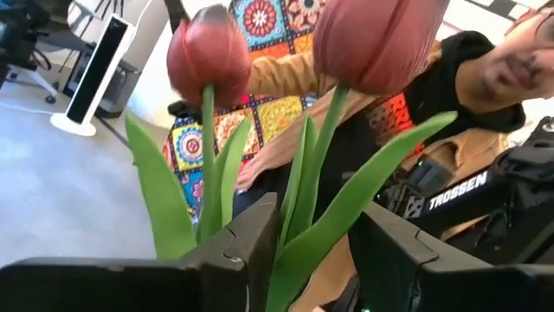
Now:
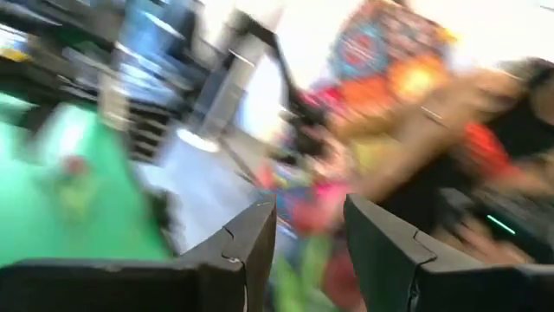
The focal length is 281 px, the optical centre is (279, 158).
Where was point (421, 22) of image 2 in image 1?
out of view
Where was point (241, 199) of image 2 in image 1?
[135, 188]
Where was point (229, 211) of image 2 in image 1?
[119, 202]
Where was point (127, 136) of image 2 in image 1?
out of view
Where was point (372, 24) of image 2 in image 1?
out of view
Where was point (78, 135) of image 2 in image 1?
out of view
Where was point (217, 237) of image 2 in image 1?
on the gripper
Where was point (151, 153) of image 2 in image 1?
out of view
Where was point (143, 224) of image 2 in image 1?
out of view
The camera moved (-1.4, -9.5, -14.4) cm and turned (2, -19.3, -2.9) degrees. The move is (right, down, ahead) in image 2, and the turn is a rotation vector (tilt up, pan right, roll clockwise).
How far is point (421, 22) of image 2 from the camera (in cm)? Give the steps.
Same point in image 1: out of view, so can't triangulate
Depth ~ 171.8 cm
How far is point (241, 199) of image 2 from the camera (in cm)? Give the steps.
Same point in image 1: (135, 188)
Lens distortion: small
Without the rotation = (135, 188) rotated by (-2, 19.3, 2.9) degrees = (239, 190)
Disparity in y = 190 - 199 = -9 px, too small to triangulate
Depth ~ 243.5 cm
